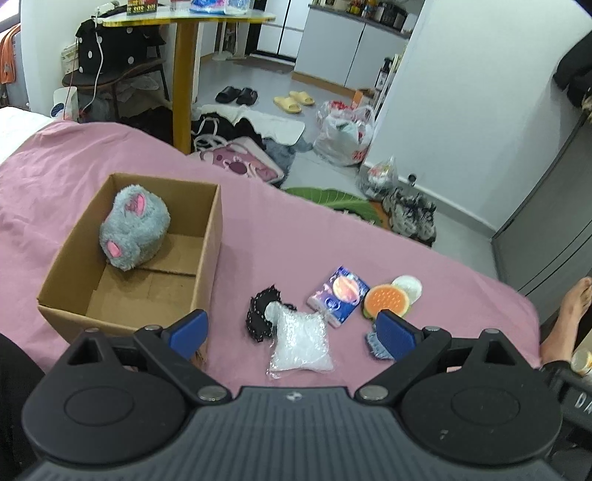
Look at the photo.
What is the depth value of the burger-shaped plush near [389, 302]?
13.0 inches
Camera-to-grey plush toy near [135, 229] range?
10.5 inches
Next, the distance between the burger-shaped plush near [389, 302] and the grey plush toy near [135, 229].
12.4 inches
I'd like the distance from the camera to the tissue pack near [339, 296].
13.2 inches
